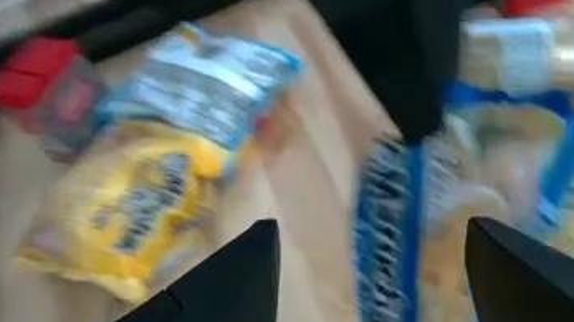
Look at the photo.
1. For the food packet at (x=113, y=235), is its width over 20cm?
No
